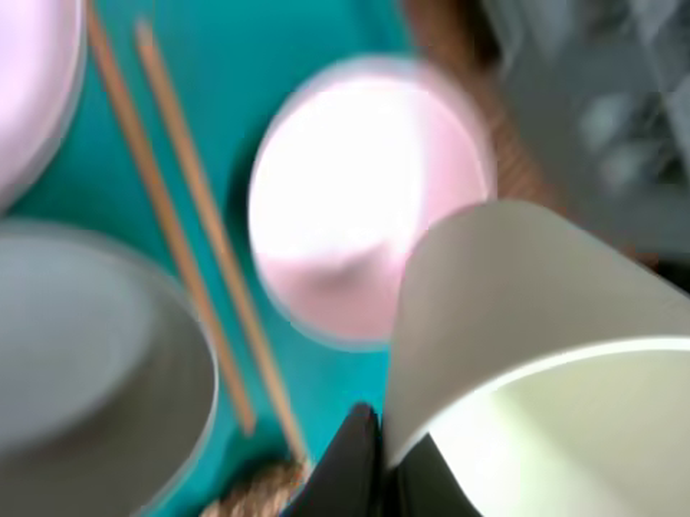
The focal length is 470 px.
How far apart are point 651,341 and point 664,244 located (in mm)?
261

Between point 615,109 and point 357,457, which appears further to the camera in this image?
point 615,109

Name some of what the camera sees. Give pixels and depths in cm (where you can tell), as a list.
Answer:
- chopsticks (181,246): 20.9 cm
- greyish round dish (52,358): 19.7 cm
- cup (598,358)
- small plate (352,201): 24.1 cm

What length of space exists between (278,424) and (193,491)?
0.168 feet

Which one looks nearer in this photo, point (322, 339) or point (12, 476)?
point (12, 476)

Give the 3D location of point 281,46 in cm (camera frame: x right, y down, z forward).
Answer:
(-2.8, -9.5, 21.2)

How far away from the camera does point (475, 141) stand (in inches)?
8.40

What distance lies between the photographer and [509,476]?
12.4 cm

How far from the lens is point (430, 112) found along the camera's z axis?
0.21m

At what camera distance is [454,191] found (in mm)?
237

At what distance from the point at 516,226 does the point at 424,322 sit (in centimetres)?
3.8

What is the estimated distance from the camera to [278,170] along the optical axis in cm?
18.5

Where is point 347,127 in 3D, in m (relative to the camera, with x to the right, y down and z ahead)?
(0.001, -0.064, 0.228)

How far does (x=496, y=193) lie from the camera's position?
287mm

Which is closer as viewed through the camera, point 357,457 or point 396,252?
point 357,457

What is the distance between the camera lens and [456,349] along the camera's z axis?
7.9cm

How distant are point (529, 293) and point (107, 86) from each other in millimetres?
176

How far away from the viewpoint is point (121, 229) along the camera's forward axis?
0.20m
